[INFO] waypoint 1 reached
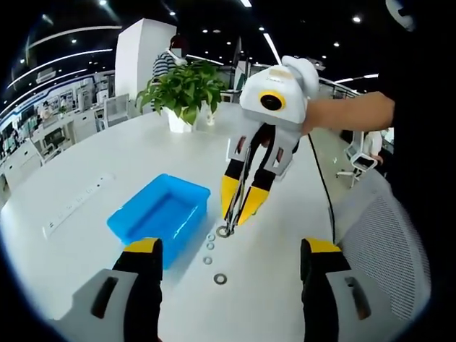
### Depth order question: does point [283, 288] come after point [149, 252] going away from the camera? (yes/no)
yes

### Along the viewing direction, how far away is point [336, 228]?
27.9cm

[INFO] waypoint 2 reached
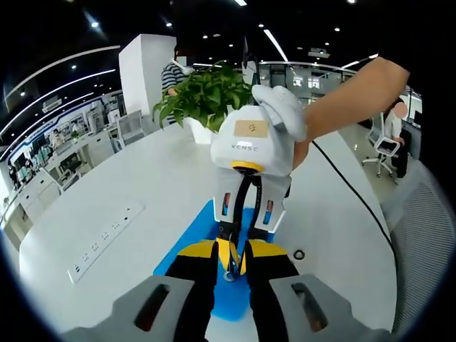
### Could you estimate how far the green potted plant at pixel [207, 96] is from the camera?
45.6cm

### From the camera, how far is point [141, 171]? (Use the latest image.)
49.5cm

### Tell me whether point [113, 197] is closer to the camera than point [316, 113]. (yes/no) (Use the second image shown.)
no

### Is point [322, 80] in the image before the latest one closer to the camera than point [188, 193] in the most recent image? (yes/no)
no

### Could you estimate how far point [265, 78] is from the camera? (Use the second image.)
504.8cm

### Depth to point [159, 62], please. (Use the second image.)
232.2cm

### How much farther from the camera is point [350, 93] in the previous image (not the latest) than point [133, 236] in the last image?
364.5cm

